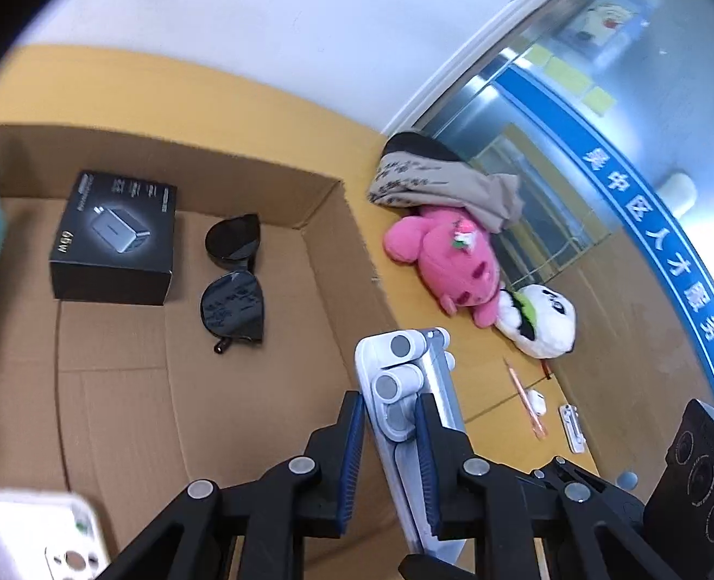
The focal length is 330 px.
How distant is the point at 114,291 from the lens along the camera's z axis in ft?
0.655

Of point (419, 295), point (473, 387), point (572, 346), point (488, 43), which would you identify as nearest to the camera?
point (473, 387)

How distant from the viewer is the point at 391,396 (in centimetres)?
11.4

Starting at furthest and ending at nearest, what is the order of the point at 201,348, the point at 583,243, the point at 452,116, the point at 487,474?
the point at 452,116
the point at 583,243
the point at 201,348
the point at 487,474

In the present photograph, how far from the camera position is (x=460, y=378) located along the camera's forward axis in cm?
42.4

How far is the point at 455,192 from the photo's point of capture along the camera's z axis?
1.764ft

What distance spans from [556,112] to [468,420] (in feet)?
2.537

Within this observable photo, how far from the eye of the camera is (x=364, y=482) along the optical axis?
24.4 centimetres

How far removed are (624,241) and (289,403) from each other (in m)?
0.723

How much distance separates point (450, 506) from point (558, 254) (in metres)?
0.771

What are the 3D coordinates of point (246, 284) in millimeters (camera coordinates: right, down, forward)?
(-91, -6, 266)

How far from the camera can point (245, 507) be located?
0.064 m

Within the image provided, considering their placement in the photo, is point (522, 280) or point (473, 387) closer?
point (473, 387)

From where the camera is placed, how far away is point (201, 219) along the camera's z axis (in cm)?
31.1

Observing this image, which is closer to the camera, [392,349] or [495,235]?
[392,349]

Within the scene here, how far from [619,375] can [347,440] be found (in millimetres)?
741

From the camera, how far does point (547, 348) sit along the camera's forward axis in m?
0.535

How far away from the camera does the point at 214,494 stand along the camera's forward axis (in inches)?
2.50

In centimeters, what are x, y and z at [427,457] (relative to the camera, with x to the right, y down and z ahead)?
(1.9, 4.6, 8.2)

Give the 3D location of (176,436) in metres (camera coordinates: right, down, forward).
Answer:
(-0.125, 0.096, 0.187)

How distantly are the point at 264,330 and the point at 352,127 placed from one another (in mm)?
688

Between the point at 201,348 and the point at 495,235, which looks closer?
the point at 201,348

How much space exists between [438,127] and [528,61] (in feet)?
1.172
